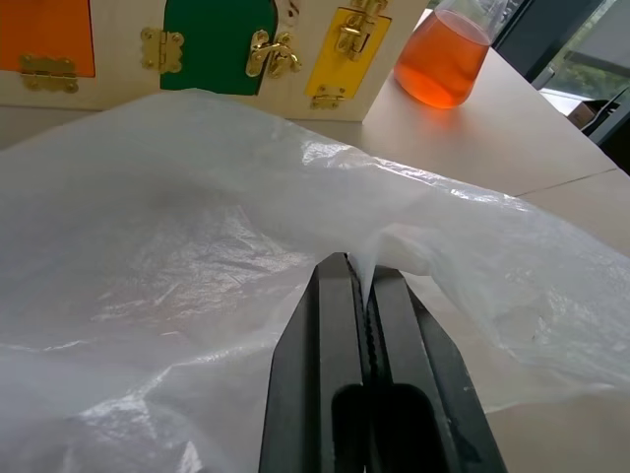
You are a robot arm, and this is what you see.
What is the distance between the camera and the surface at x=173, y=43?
18.6 centimeters
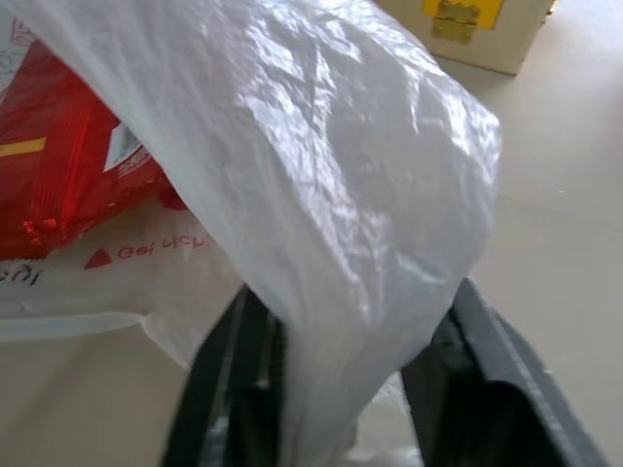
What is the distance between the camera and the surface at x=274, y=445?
6.1 centimeters
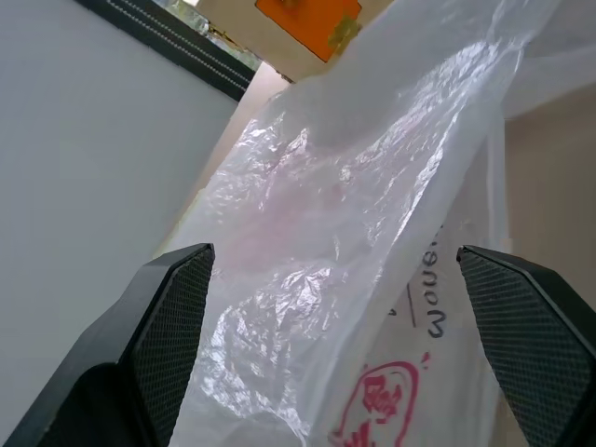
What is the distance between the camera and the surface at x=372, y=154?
16.4 centimeters
